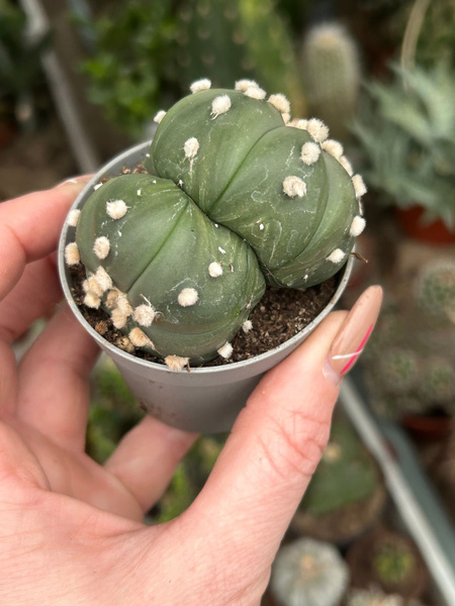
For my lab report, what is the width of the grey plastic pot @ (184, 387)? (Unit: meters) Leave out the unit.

0.058

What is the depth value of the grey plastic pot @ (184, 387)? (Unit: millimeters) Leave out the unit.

181

